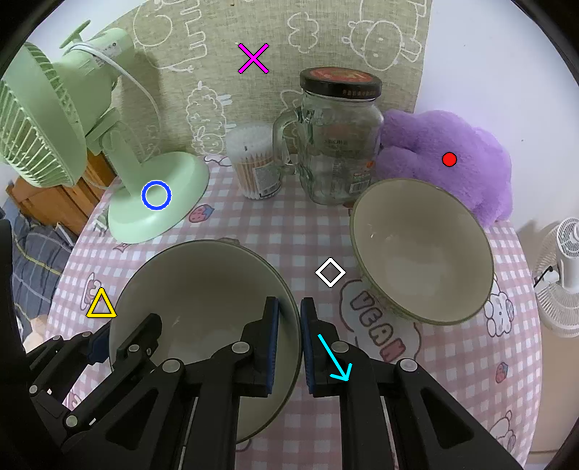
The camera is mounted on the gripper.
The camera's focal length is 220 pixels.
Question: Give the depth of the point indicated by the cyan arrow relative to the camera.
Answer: 6.2 centimeters.

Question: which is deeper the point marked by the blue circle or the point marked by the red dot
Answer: The point marked by the blue circle.

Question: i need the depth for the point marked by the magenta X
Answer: 19.3 centimeters.

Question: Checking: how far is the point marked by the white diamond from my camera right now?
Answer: 20.4 centimeters.

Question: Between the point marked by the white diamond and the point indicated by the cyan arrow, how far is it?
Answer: 14.5 centimeters.

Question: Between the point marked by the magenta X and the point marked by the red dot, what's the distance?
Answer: 25.6 centimeters.

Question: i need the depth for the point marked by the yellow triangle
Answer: 19.3 centimeters.

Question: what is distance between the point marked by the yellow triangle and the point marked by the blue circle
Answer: 15.5 centimeters.

